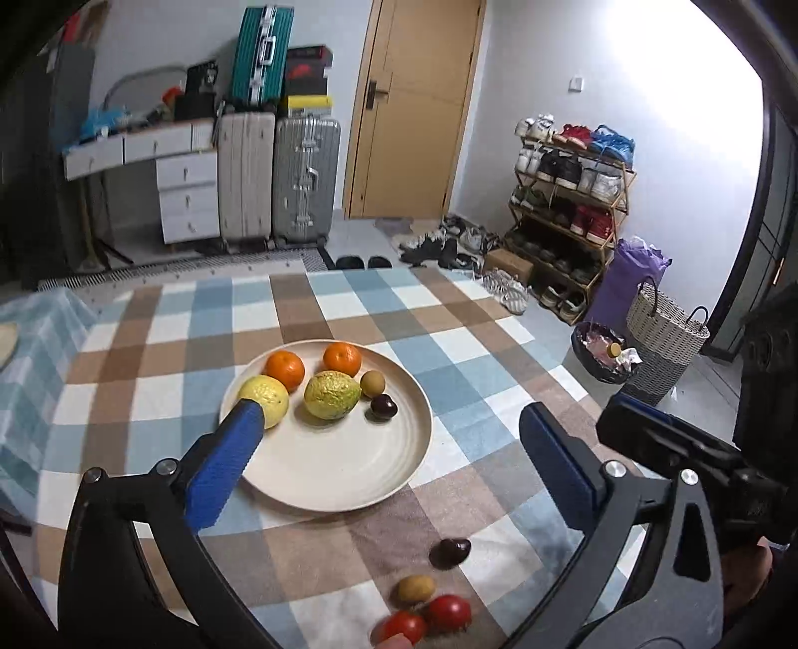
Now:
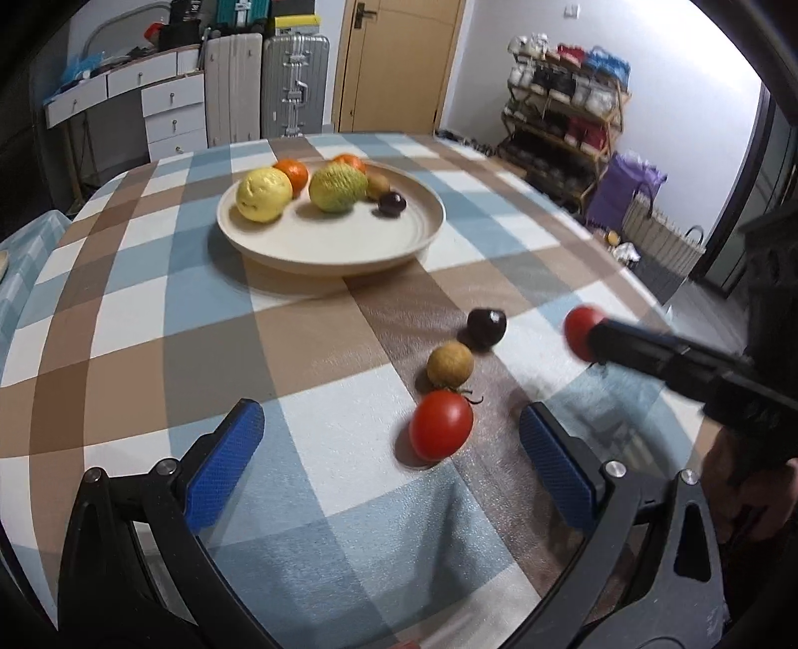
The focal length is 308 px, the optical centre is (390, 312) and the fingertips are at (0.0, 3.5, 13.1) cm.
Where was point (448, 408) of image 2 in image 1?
[408, 621]
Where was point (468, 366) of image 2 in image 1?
[428, 594]
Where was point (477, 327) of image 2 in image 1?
[446, 554]
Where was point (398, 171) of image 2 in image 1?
[394, 360]
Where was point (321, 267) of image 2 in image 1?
[315, 508]
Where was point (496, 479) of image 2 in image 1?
out of view
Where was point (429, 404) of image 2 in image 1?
[395, 619]
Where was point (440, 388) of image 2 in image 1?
[405, 609]
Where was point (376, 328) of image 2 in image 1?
[363, 550]
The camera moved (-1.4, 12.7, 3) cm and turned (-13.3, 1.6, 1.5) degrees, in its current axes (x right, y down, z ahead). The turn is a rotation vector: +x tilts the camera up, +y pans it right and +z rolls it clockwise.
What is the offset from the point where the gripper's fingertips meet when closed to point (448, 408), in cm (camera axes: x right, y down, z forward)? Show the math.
In image 1: (408, 621)
Lens distortion: too large to triangulate
Depth ≈ 13.0 cm
Right of the camera ≈ 2.5 cm
Down from the camera ≈ 4.2 cm
Offset = (right, down, depth) − fingertips = (2.5, 4.2, 13.0) − (0.0, 3.5, 13.1) = (2.5, 0.7, -0.1) cm
Between the fingers? maybe
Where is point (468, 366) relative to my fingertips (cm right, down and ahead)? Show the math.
In image 1: (428, 594)
Lens distortion: too large to triangulate
Depth ≈ 15.4 cm
Right of the camera = (x − centre x) × depth / focal length = (468 − 390) × 15.4 / 308 = 3.9 cm
Down from the camera = (y − centre y) × depth / focal length = (366 − 312) × 15.4 / 308 = 2.7 cm
Offset = (right, down, depth) − fingertips = (3.9, 2.7, 15.4) − (0.0, 3.5, 13.1) = (3.9, -0.8, 2.3) cm
Between the fingers? no
